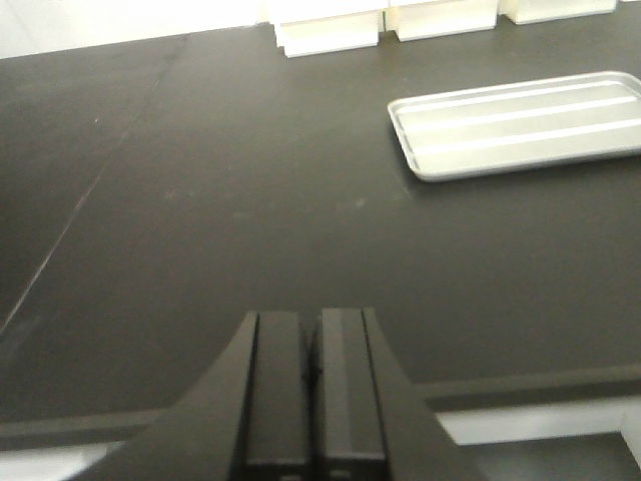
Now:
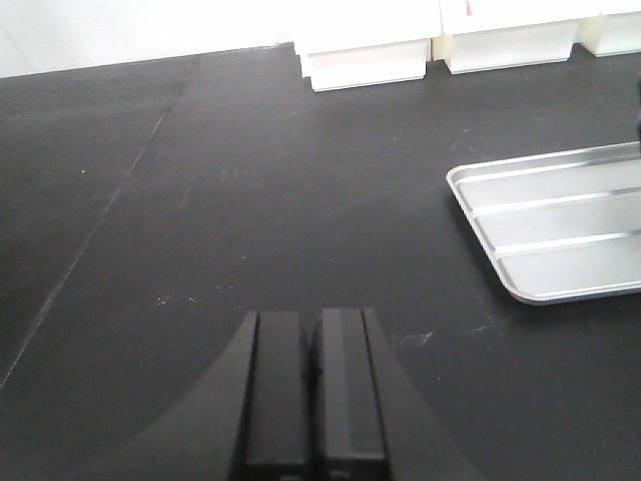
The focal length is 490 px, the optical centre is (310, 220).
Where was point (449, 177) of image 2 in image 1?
[389, 108]
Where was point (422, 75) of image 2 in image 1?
[375, 43]
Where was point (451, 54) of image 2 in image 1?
[399, 25]
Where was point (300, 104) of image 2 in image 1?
[275, 67]
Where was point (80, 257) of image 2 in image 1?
[101, 174]
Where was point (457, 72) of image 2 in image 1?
[404, 40]
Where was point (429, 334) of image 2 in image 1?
[362, 202]
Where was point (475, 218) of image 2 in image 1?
[404, 134]
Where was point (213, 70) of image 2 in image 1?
[201, 45]
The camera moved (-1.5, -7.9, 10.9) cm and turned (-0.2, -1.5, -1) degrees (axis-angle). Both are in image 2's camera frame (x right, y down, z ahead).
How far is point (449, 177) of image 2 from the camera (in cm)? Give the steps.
Match in image 1: (389, 108)
Lens distortion: small
Corrected for the turn = (389, 108) rotated by (0.2, 1.5, 1) degrees = (404, 107)
Disparity in y = 107 - 177 = -70 px
Pixels from centre = 107 - 220 = -113 px
Depth = (focal length * move down - pixels from centre * move ahead) / disparity = (490 * (-7.9) - (-113) * 10.9) / (-70) = (-3871 - (-1231.7)) / (-70) = -2639.3 / (-70) = 37.7 cm
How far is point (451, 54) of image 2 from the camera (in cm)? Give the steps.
Match in image 1: (399, 25)
Lens distortion: small
Corrected for the turn = (399, 25) rotated by (0.2, 1.5, 1) degrees = (416, 24)
Disparity in x = 416 - 451 = -35 px
Pixels from centre = 416 - 310 = 106 px
Depth = (focal length * move right - pixels from centre * move ahead) / disparity = (490 * (-1.5) - 106 * 10.9) / (-35) = (-735 - 1155.4) / (-35) = -1890.4 / (-35) = 54.0 cm
